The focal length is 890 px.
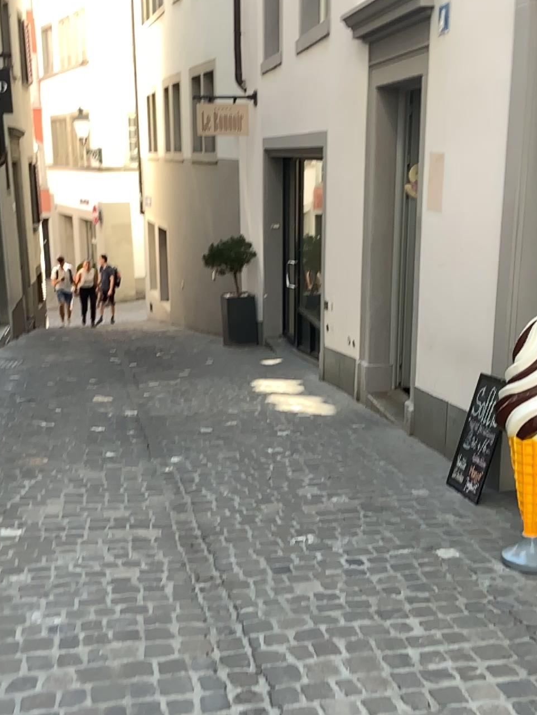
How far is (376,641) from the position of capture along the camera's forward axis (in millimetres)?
2783

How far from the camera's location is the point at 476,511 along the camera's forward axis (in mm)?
4077

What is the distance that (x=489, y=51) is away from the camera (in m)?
4.43

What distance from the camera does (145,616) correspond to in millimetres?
3008

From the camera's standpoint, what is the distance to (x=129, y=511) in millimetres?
4206

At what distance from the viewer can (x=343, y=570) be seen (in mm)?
3410

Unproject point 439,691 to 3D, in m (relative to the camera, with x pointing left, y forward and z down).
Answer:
(-0.48, 2.47, 0.93)

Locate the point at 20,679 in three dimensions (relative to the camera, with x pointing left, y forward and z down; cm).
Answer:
(72, 257, 94)

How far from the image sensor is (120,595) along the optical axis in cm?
318

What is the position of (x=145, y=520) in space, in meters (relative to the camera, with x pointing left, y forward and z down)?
(0.56, 4.09, 0.75)

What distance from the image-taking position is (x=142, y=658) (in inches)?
106

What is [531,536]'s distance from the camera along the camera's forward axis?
3.43 metres
